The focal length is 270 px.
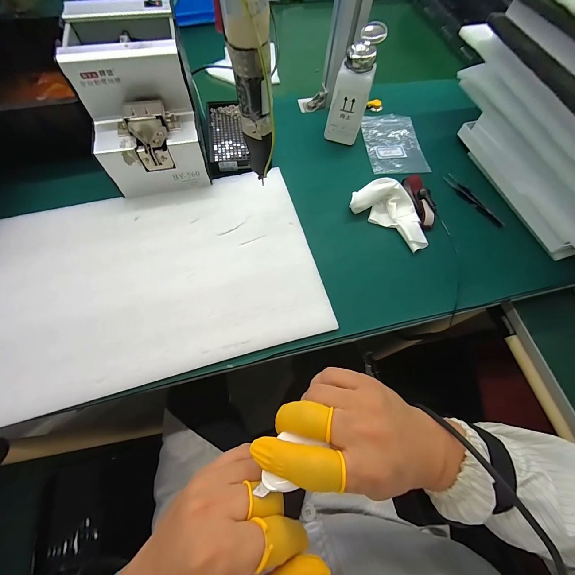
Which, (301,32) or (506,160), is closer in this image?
(506,160)

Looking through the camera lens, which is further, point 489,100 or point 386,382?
point 386,382

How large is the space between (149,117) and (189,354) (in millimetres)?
278

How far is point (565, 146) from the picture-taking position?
31.9 cm

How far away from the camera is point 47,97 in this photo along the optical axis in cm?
46.2

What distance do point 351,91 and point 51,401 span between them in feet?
1.732

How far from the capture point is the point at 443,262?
0.361 meters

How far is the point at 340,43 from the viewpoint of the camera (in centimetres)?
39.2

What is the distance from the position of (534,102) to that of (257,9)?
371mm

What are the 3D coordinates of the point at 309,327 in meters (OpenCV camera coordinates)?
(0.026, 0.047, 0.319)

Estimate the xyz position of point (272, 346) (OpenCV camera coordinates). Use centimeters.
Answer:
(-1.8, 6.9, 31.2)

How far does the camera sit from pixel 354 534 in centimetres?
28.4

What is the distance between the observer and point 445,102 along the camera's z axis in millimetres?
555

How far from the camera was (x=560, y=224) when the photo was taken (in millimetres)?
363

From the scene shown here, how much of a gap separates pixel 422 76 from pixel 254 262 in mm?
715

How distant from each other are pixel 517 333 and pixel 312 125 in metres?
0.462

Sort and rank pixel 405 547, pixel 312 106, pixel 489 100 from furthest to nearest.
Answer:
pixel 312 106 → pixel 489 100 → pixel 405 547

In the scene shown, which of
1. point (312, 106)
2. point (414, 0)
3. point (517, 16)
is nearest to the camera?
point (517, 16)

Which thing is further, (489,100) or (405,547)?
(489,100)

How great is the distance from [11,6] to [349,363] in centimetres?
99.6

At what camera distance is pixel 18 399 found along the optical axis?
0.926 feet

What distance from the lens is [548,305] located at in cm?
44.2

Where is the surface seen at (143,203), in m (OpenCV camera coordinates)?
(-0.204, -0.120, 0.381)
